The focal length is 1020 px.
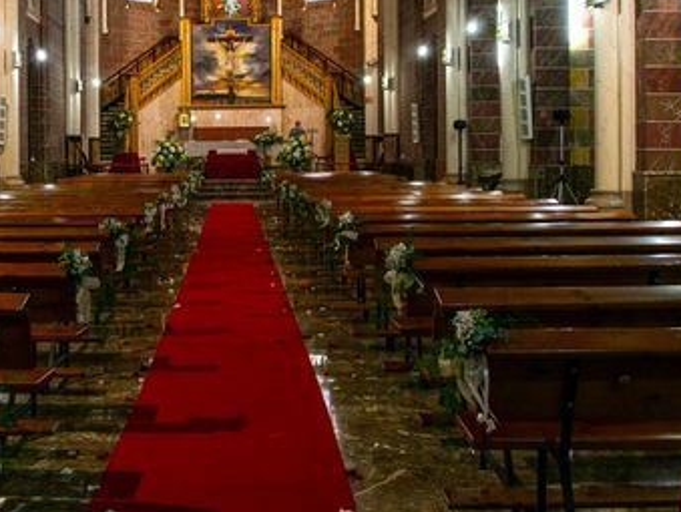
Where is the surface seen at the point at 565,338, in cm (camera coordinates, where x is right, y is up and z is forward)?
(81, -29, 385)

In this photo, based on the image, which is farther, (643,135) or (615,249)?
(643,135)

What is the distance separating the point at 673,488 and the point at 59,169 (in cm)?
2487

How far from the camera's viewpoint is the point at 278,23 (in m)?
35.9

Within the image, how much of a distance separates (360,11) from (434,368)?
108ft

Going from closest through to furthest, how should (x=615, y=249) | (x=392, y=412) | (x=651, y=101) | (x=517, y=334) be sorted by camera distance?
(x=517, y=334) < (x=392, y=412) < (x=615, y=249) < (x=651, y=101)

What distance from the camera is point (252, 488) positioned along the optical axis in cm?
465

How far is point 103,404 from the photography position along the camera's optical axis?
6.22 meters

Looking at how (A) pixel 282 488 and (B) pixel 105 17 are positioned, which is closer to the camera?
(A) pixel 282 488

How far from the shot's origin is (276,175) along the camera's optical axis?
2365 cm

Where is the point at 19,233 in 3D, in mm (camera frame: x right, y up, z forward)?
(-2628, 172, 8104)

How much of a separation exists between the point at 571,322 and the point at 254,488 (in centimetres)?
177

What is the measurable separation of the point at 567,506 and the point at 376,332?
4.21 m

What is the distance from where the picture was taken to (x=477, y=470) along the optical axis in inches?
202

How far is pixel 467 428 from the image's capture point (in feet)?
13.7

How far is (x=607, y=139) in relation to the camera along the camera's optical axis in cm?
1215

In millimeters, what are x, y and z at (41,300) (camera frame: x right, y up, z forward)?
(-1839, -278, 6130)

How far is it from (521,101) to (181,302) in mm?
8077

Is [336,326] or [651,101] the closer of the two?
[336,326]

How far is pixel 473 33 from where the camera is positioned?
20158 mm

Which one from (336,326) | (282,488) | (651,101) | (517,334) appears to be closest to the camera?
(517,334)

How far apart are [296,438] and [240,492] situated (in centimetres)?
94

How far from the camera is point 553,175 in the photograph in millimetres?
16502
